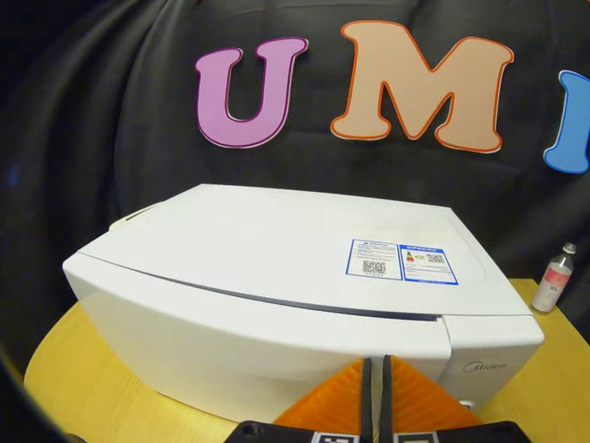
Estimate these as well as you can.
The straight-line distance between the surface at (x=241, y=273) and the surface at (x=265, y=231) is 7 cm.
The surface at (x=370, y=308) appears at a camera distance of 14 cm.
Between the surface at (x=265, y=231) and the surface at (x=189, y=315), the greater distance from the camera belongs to the surface at (x=265, y=231).
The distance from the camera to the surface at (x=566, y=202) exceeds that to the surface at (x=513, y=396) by 15 cm.
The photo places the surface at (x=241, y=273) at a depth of 18 cm.
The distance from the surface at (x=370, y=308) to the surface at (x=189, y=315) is 10 cm.
